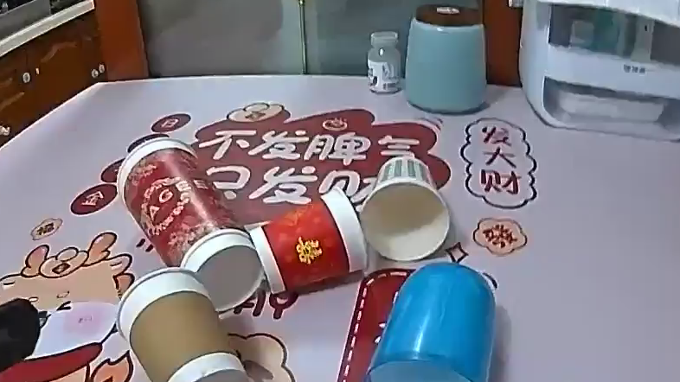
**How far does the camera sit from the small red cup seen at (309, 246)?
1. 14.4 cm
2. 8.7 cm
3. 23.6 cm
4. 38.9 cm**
4

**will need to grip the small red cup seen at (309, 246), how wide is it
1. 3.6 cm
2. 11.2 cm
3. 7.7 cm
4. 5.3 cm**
3

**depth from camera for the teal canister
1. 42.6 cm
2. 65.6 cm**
2

